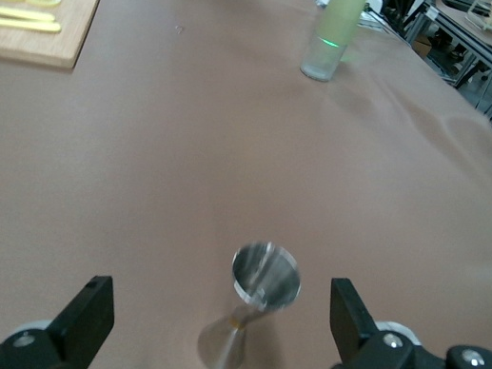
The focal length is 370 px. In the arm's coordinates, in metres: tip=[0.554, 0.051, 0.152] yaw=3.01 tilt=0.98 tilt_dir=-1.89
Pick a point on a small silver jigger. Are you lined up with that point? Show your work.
Small silver jigger: pixel (259, 297)
Spot straight below the gripper: below the image
Error right in the image ≈ 0.049 m
Error up in the image ≈ 0.051 m
Image right, in the arm's axes = (cos(yaw), sin(yaw)) = (cos(3.01), sin(3.01)) = (-0.991, 0.131)
Image up, in the arm's axes = (-sin(yaw), cos(yaw)) = (-0.131, -0.991)
Move = error right * image right + error up * image up = 0.049 * (-0.991, 0.131) + 0.051 * (-0.131, -0.991) = (-0.055, -0.044) m
New position = tip + move = (0.554, 0.051) + (-0.055, -0.044) = (0.499, 0.007) m
Length of the move = sqrt((-0.055)^2 + (-0.044)^2) = 0.070 m
Lined up (within 0.02 m)? 0.070 >= 0.02, so no
